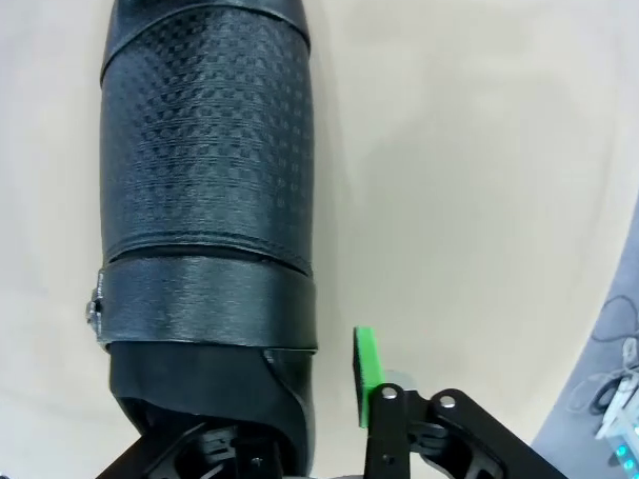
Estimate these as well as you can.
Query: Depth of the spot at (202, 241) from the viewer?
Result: ~9.0 cm
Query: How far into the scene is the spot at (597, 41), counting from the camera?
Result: ~13.2 cm
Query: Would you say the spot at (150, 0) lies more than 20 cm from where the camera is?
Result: no
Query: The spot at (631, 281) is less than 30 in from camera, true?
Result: no
